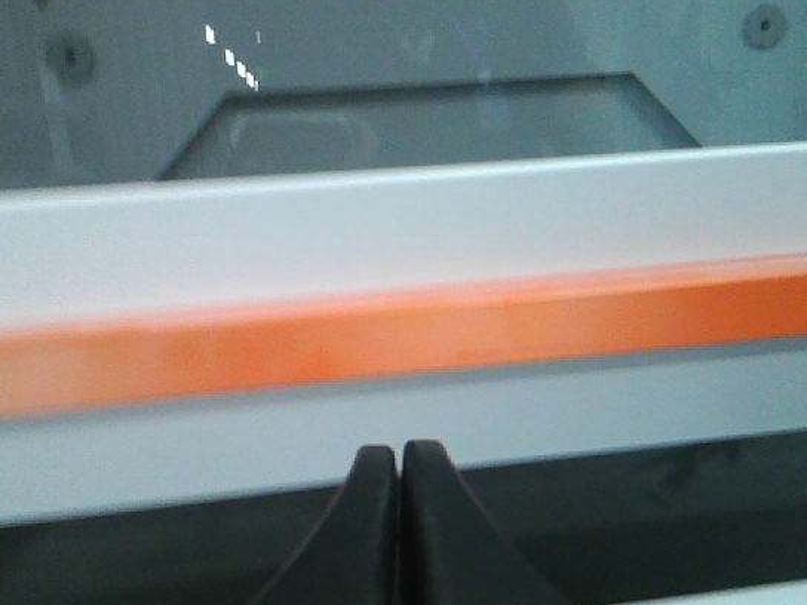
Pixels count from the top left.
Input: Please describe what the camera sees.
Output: A long orange strip runs across the view at a slight tilt, with pale white or light blue bands above and below it. Behind the upper band is a grey-green, glossy-looking surface with a dark-edged shape and round fittings near the top corners. Two dark gripper fingers point up from the bottom of the picture.
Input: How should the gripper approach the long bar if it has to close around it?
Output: Slowly, with the jaws open and squared to it
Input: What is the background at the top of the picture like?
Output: A grey-green, glossy-looking surface with round fittings
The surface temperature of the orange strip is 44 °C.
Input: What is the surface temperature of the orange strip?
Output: 44 °C
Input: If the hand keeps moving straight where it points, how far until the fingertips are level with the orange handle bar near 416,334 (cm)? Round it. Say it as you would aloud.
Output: Ten centimetres.
